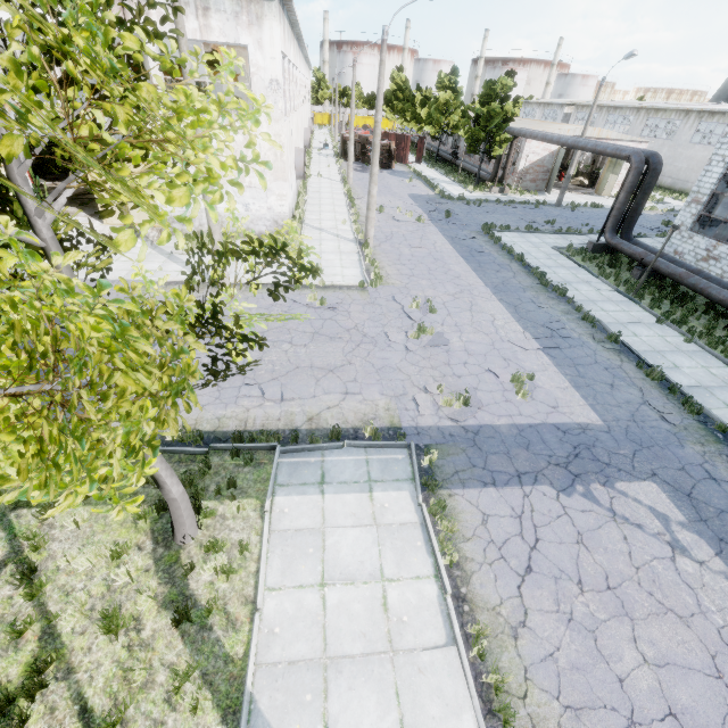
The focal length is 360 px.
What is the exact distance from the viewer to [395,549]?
669 cm

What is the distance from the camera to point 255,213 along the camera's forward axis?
1903 cm

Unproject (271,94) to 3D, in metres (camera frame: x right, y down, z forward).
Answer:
(-4.12, -11.96, 16.19)

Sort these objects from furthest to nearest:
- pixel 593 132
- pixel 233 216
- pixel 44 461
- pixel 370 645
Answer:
pixel 593 132, pixel 370 645, pixel 233 216, pixel 44 461

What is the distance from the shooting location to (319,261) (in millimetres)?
17812

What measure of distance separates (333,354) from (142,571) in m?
7.19

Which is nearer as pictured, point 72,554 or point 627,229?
point 72,554

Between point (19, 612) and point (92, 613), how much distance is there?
107 centimetres

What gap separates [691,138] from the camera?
41.3 m

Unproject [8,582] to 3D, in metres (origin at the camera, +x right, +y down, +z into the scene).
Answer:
(-5.50, 3.39, 5.64)

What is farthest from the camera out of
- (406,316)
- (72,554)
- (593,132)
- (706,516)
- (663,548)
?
(593,132)

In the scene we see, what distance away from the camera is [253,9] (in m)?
14.5

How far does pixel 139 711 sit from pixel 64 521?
11.8 ft

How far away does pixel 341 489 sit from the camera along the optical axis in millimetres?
7625

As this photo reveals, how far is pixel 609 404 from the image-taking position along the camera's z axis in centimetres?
1051

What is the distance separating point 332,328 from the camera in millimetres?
12828

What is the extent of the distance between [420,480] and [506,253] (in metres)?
17.2

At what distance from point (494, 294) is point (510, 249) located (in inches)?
242

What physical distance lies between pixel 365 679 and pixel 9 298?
6.11m

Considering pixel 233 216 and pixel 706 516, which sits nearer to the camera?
pixel 233 216

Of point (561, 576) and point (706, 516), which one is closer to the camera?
point (561, 576)

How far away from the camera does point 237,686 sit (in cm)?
502

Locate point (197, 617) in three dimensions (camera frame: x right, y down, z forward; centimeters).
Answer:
(-258, 392, 564)
